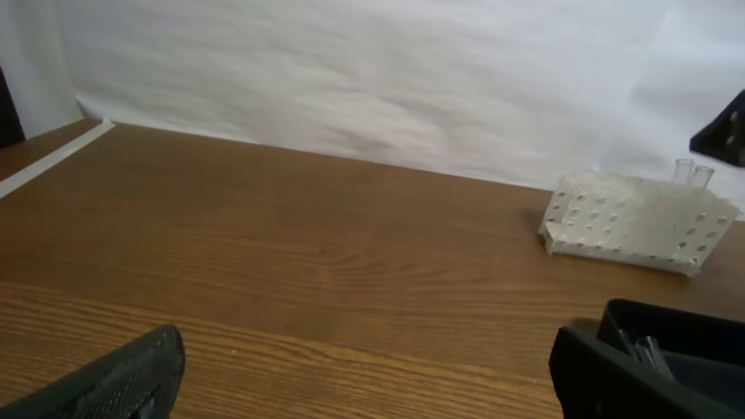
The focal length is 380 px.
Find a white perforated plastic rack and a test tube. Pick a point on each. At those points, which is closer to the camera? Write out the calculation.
White perforated plastic rack: at (619, 219), depth ~ 43.1 cm
Test tube: at (683, 163), depth ~ 56.8 cm
Compare the depths: 43.1 < 56.8
Answer: white perforated plastic rack
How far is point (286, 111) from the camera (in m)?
0.62
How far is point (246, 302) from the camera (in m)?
0.34
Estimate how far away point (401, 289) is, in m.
0.37
